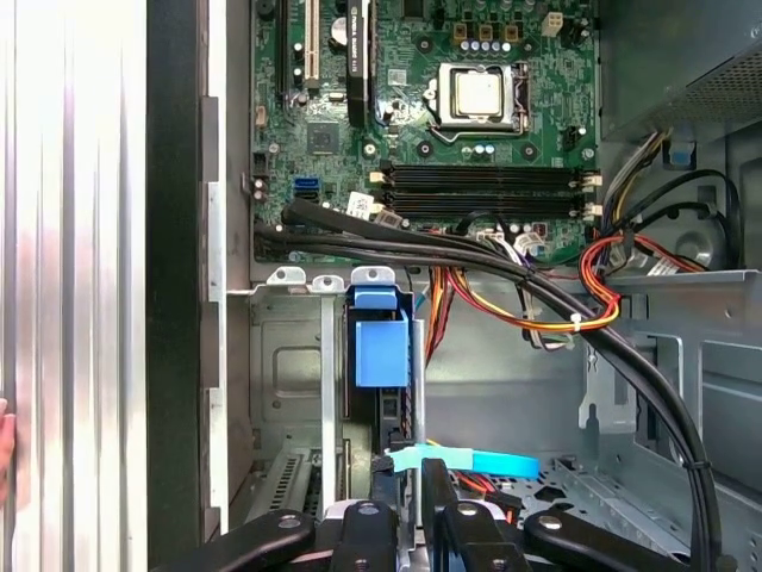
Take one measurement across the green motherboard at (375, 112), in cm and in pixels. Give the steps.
Physical size ≈ 24.7 cm
Edges: (251, 112), (595, 112)
Apparent size = 595 - 251 = 344 px
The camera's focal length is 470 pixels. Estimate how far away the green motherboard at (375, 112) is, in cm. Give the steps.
Depth = focal length · physical size / apparent size = 470 · 24.7 / 344 = 33.7 cm
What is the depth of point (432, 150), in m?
0.331
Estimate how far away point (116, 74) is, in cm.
33.7
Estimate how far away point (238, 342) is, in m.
0.304
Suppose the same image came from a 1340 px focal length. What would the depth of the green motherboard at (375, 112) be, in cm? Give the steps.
Depth = focal length · physical size / apparent size = 1340 · 24.7 / 344 = 96.2 cm
